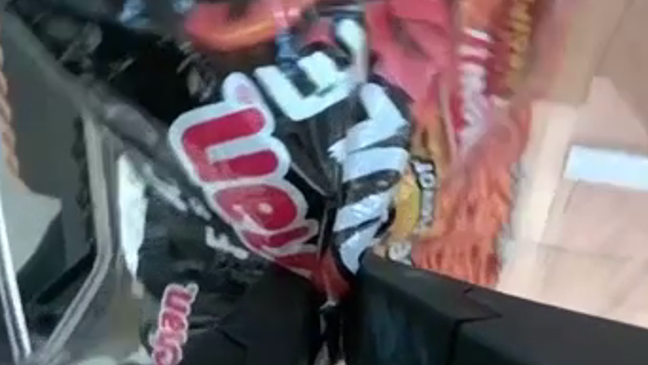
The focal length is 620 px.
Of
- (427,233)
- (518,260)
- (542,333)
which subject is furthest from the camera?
(518,260)

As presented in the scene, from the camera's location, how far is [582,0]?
153 mm

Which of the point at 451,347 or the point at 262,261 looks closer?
the point at 451,347

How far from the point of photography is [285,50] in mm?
93

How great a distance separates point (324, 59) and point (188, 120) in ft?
0.07

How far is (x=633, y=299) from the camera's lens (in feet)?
0.59

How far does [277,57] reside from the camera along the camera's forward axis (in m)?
0.09

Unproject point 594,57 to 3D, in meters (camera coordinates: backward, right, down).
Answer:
(-0.158, 0.066, -0.031)

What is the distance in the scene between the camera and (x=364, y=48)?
9.7 cm

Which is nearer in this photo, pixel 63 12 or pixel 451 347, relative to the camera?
pixel 451 347

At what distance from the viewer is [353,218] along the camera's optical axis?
0.10m

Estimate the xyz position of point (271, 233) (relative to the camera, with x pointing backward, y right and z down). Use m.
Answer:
(-0.097, -0.008, 0.008)

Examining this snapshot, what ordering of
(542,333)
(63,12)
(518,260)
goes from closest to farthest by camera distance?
(542,333) → (63,12) → (518,260)

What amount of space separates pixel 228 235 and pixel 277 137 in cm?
1.8

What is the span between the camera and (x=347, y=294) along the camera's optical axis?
0.310ft

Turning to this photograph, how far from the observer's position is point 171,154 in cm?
9.5

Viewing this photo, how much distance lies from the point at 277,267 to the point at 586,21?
0.346 feet

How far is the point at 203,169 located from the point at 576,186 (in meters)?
0.12

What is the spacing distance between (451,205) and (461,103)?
0.065 feet

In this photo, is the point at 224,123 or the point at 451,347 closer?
the point at 451,347

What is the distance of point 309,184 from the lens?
0.10m

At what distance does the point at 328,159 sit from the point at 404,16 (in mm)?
28

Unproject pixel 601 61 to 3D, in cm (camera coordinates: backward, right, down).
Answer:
(-15.8, 6.8, -3.0)
